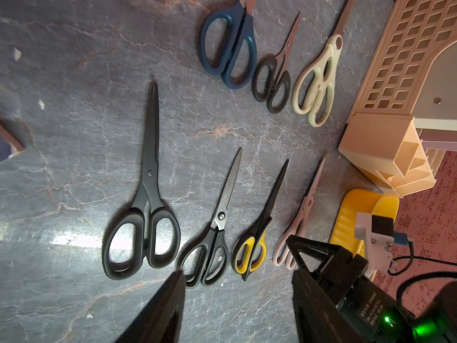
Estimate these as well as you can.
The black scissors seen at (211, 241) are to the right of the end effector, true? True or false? False.
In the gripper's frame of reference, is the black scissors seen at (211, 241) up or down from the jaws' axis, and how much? In the gripper's own frame, the vertical correction needed to align with the black scissors seen at (211, 241) is 91 mm down.
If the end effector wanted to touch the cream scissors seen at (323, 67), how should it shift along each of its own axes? Using the gripper's own axes, the move from the fingertips to the cream scissors seen at (323, 67) is 121 mm right, 87 mm up and 243 mm forward.
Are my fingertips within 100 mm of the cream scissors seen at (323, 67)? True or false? False.
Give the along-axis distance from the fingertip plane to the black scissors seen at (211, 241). In the gripper's forward direction, the gap from the tips to the black scissors seen at (211, 241) measures 111 mm.
